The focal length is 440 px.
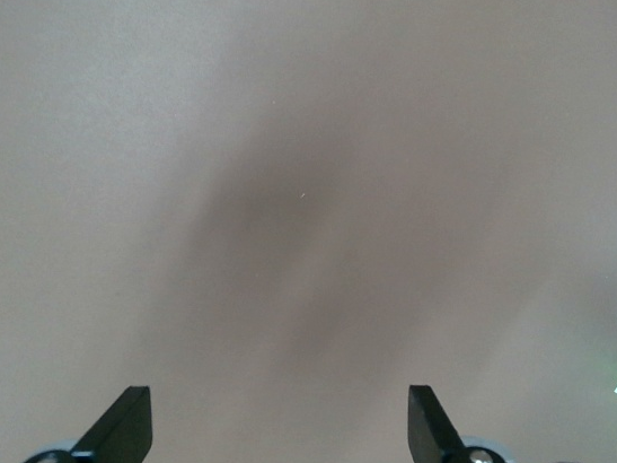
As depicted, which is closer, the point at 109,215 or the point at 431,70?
the point at 109,215

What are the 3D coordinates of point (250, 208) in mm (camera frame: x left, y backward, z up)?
(47, -357, 19)

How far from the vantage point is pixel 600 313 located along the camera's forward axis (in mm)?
480

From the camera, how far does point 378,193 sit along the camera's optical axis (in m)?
0.38

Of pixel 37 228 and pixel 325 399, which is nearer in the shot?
pixel 37 228

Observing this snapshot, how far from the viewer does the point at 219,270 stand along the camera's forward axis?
364 mm

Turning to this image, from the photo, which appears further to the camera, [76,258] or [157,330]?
[157,330]

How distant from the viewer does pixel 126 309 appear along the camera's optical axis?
355 millimetres

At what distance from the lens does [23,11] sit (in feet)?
0.94

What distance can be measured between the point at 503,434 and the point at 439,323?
177 millimetres

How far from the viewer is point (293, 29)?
1.079 ft

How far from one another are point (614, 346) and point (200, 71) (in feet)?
1.73

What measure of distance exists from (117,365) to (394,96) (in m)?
0.32

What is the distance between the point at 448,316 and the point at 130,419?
356mm

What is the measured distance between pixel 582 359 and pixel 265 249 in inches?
15.34

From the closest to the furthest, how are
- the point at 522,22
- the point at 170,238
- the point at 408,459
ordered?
the point at 170,238
the point at 522,22
the point at 408,459

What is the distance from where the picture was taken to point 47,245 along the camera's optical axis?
32.8cm

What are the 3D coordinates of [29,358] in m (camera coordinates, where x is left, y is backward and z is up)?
(0.222, -0.346, -0.101)

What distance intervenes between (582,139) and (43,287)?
0.49 meters

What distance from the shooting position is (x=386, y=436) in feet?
1.49

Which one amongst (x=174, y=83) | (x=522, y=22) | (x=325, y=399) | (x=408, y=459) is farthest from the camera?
(x=408, y=459)

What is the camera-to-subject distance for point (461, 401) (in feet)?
1.53

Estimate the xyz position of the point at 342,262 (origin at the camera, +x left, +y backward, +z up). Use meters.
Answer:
(-0.030, -0.389, -0.027)
